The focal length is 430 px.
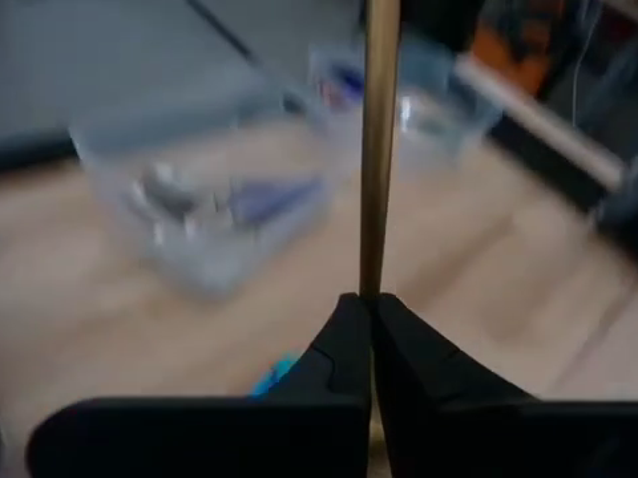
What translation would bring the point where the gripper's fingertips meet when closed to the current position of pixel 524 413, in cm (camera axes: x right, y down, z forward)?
(0.4, -0.5, -7.2)

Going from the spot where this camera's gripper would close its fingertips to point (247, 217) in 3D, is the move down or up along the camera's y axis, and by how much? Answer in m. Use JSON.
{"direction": "up", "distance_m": 0.039}

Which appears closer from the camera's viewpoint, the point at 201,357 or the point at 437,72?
the point at 201,357

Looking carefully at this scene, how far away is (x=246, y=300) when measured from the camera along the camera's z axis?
0.327 metres

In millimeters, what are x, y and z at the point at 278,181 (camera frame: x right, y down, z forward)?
(-38, -55, 415)

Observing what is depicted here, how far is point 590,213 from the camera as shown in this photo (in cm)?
52.4

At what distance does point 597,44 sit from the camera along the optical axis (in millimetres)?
2518

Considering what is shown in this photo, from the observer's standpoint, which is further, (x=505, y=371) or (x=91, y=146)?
(x=91, y=146)

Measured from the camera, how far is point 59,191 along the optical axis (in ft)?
1.141

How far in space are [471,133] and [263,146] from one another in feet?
0.968

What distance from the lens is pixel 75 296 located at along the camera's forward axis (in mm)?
294

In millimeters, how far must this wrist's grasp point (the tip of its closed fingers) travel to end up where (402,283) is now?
278

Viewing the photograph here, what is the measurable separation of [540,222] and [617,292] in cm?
11.0

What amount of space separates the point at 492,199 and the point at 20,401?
473mm

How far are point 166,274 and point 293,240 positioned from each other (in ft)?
0.357

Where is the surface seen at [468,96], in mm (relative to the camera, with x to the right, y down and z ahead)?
(202, -192, 571)

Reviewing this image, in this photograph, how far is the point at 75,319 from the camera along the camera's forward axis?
11.20 inches

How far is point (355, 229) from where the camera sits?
16.07 inches

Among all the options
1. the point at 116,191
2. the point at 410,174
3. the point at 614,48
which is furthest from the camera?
the point at 614,48

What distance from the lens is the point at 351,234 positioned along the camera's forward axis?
0.403 meters

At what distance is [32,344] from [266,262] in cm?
16.6

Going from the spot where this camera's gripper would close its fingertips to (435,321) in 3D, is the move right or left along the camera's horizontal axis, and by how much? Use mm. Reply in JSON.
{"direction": "right", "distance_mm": 85}

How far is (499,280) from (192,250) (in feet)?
0.944

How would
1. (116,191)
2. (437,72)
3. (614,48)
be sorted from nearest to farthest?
(116,191)
(437,72)
(614,48)

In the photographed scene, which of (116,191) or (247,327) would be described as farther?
(116,191)

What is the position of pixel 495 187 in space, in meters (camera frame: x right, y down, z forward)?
(0.216, -0.063, 0.518)

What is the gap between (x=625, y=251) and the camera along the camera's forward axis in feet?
1.652
